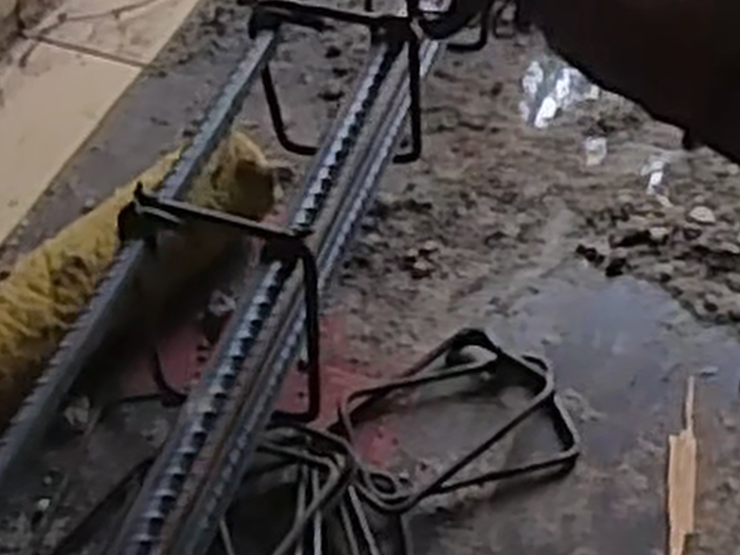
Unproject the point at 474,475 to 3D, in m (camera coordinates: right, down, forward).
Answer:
(0.053, 0.101, 0.602)

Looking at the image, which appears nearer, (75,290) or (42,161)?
(75,290)

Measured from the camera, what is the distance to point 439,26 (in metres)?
0.47

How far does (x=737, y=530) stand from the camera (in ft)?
1.93

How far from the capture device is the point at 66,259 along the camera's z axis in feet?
2.00

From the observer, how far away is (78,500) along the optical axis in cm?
58.8

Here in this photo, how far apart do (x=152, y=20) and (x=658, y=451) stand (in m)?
0.49

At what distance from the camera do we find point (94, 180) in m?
0.76

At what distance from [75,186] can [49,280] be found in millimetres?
166

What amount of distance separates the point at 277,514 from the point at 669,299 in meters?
0.26

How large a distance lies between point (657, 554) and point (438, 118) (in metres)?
0.34

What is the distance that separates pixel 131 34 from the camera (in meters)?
0.86

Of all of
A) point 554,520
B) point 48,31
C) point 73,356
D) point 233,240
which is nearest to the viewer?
point 73,356

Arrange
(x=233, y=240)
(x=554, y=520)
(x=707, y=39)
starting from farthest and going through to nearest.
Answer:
1. (x=233, y=240)
2. (x=554, y=520)
3. (x=707, y=39)

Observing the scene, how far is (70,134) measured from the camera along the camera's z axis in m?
0.78

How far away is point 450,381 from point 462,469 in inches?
2.16

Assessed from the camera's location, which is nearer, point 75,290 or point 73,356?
point 73,356

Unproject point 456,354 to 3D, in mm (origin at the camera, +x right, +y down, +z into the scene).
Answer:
(47, 43, 651)

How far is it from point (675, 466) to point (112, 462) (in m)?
0.29

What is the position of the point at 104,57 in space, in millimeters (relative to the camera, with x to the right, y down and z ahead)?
(-189, -157, 840)

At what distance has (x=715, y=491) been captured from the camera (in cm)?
60.2

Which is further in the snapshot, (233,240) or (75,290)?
(233,240)

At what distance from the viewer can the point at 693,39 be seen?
0.42 metres
